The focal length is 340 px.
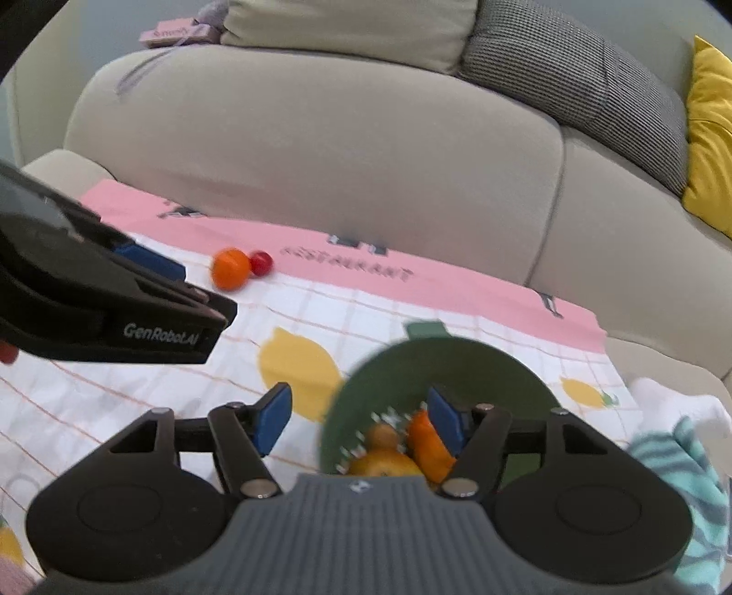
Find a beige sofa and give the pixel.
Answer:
(320, 151)

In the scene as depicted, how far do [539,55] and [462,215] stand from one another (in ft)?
0.99

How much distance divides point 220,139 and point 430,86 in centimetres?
32.3

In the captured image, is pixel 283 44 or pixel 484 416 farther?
pixel 283 44

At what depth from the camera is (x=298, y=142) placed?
1.451ft

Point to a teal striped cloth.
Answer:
[686, 462]

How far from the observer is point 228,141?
1.468ft

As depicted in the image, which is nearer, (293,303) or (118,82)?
(293,303)

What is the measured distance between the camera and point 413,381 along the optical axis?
0.879 ft

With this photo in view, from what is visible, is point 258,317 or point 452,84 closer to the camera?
point 258,317

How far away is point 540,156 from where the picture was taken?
0.42 m

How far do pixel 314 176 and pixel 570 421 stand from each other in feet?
1.49

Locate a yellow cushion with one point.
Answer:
[712,133]

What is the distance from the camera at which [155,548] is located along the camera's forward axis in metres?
0.04

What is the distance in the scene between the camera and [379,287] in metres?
0.41

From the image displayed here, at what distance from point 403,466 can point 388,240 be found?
0.35 metres

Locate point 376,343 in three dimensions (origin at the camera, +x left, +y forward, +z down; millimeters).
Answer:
(-13, 343, 35)

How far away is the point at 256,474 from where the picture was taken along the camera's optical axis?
0.202ft

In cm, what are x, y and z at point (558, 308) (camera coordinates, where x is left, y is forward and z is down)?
(-28.6, 44.4, 0.0)

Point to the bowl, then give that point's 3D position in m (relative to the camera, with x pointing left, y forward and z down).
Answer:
(453, 366), at (-0.073, 0.266, 0.047)

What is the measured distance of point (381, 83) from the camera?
0.41 meters
